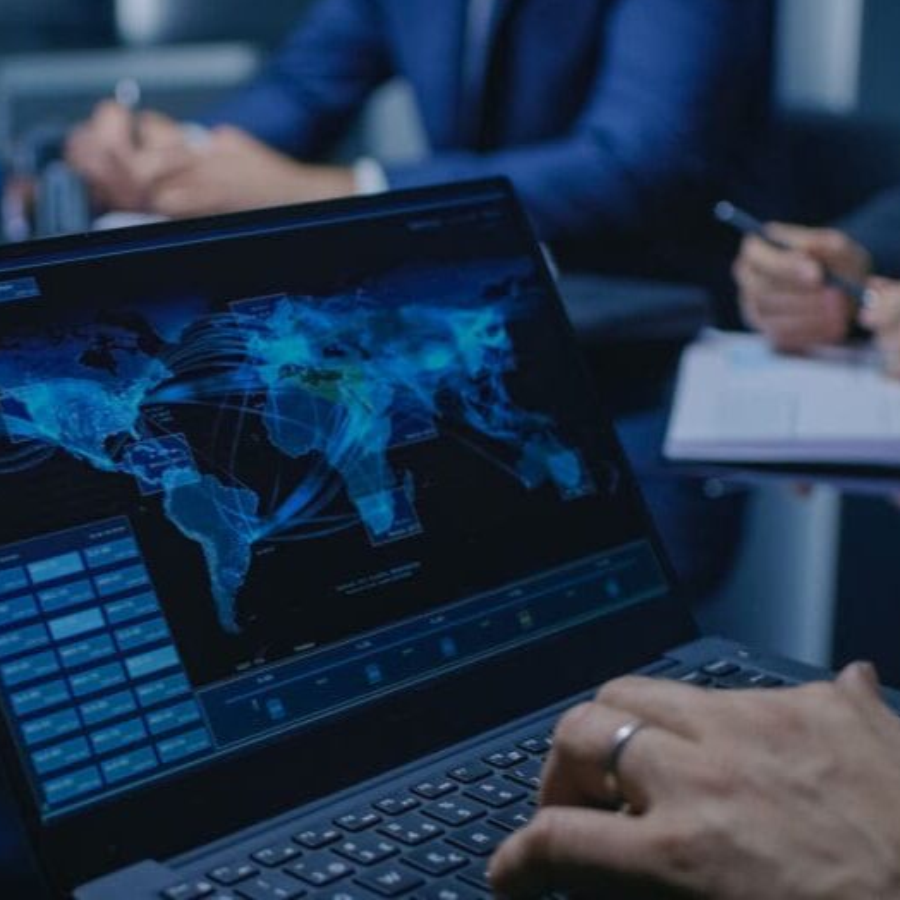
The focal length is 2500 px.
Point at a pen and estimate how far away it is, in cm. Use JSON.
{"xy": [780, 244], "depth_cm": 166.3}
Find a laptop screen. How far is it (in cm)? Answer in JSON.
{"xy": [251, 478], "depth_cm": 101.4}
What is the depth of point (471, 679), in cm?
102.9
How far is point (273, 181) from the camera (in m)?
2.05
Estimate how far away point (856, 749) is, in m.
0.93
